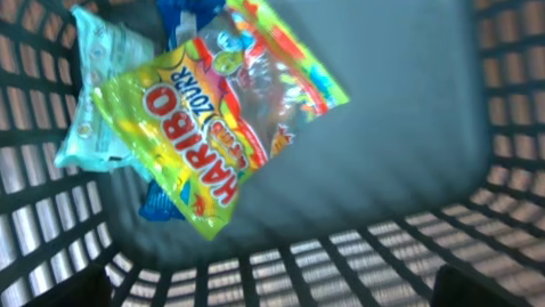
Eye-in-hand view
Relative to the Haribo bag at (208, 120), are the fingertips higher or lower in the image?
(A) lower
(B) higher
A

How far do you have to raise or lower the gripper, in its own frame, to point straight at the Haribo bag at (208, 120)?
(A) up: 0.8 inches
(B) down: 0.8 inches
B

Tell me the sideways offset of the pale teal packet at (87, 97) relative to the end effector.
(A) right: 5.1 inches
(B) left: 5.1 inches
B

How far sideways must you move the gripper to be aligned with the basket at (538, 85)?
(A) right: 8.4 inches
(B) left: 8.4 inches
A

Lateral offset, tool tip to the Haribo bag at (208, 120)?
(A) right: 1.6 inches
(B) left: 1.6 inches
B

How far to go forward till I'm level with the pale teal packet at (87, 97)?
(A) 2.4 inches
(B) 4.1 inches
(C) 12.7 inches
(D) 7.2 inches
D

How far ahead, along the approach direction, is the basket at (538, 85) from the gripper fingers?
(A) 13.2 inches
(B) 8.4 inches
B

